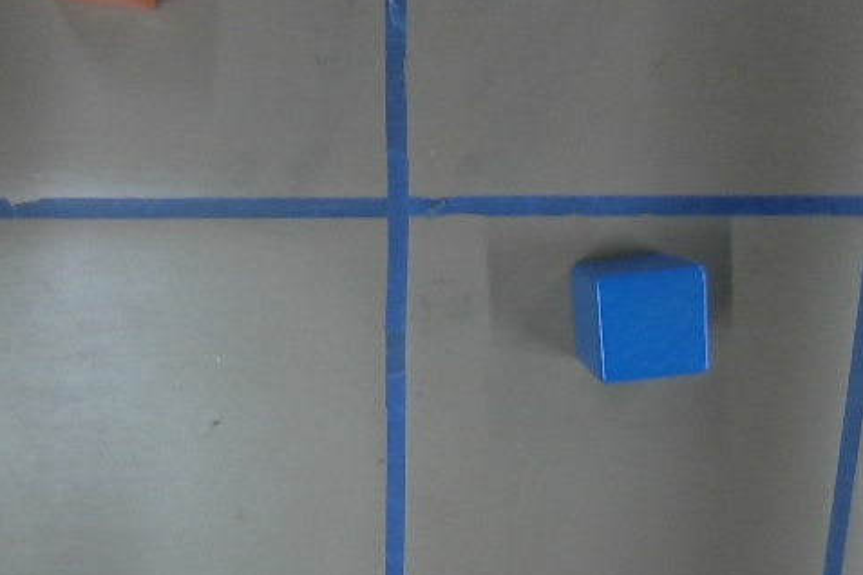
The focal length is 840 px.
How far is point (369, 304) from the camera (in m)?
0.423
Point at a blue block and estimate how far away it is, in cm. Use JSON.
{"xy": [639, 304], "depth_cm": 37.2}
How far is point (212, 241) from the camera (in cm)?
41.5
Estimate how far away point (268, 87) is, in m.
0.398
